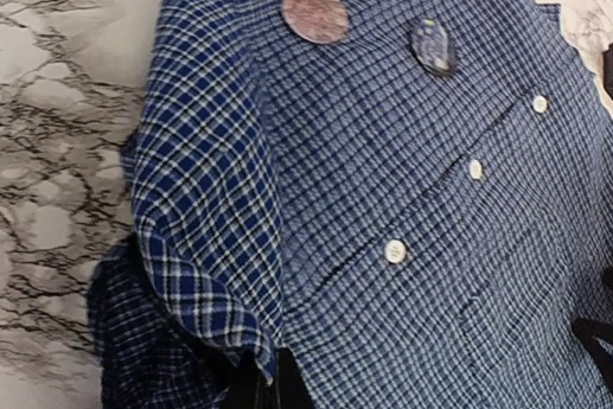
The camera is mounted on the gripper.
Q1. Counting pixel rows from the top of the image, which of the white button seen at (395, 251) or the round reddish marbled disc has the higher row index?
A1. The white button

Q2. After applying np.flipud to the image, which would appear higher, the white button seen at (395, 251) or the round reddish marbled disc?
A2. The white button

